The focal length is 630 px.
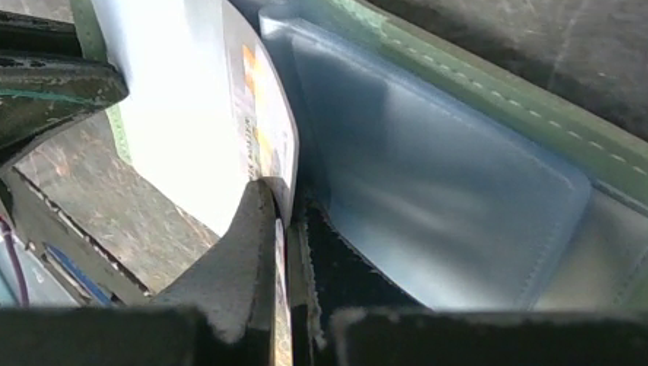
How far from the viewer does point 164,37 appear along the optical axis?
0.149m

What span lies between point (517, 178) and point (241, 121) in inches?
2.82

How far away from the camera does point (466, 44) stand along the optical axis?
0.098 meters

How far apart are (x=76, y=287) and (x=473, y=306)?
1.241 ft

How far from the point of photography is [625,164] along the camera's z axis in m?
0.086

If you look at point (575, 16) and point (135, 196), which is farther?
point (135, 196)

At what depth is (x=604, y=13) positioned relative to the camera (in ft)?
0.262

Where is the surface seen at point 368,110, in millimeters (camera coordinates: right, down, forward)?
(8, -13, 111)

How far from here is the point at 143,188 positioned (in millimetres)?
247

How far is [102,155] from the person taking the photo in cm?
26.5

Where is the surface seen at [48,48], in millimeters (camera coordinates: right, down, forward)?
(-76, -37, 169)

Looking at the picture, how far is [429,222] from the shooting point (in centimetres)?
11.6

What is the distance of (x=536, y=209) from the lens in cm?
9.8

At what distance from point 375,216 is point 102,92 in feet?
0.293

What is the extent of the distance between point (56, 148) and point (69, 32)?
6.40 inches

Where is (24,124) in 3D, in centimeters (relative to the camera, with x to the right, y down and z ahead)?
(-8.2, -1.6, 16.7)

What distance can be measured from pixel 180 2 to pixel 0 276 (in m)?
0.847

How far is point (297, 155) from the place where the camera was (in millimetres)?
121

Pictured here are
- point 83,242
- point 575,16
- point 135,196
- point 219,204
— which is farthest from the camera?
point 83,242

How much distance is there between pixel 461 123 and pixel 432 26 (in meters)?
0.016

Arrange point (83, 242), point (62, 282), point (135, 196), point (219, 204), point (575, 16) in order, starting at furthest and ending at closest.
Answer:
point (62, 282), point (83, 242), point (135, 196), point (219, 204), point (575, 16)

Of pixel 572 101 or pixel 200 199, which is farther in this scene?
pixel 200 199

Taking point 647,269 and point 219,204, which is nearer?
point 647,269
